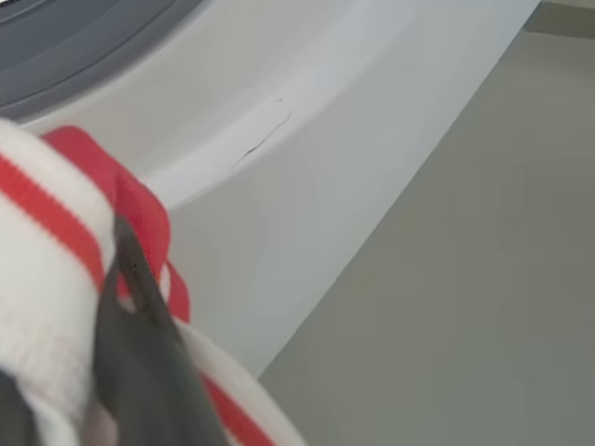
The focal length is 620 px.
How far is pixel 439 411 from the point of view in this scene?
685 millimetres

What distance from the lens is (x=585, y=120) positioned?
133.0 centimetres

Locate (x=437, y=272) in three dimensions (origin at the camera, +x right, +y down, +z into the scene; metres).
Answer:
(0.159, 0.058, 0.835)

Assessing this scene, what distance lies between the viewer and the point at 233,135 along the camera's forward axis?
0.308 metres

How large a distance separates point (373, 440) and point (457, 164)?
1.724 feet

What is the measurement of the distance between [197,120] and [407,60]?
0.098m

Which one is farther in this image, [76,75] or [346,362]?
[346,362]

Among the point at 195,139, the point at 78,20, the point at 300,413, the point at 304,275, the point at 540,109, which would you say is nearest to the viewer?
the point at 78,20

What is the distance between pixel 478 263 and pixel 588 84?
76.5 cm

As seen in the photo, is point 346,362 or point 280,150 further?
point 346,362

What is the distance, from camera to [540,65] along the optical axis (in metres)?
1.452

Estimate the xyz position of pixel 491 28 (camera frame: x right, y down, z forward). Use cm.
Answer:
(8.5, -8.9, 31.4)

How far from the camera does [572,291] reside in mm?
919

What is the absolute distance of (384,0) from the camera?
28.8 cm

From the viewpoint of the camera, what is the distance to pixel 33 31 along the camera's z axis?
24.3 cm

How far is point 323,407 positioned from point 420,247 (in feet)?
0.982

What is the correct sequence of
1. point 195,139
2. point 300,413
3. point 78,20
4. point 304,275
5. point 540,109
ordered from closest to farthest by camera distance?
point 78,20, point 195,139, point 304,275, point 300,413, point 540,109

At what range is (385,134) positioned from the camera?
341 millimetres

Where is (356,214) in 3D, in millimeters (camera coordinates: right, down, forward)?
(32, -5, 389)

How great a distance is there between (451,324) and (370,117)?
19.67 inches

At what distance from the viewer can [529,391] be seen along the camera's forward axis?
0.760 metres

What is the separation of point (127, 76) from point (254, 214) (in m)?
0.113

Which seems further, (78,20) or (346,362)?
(346,362)
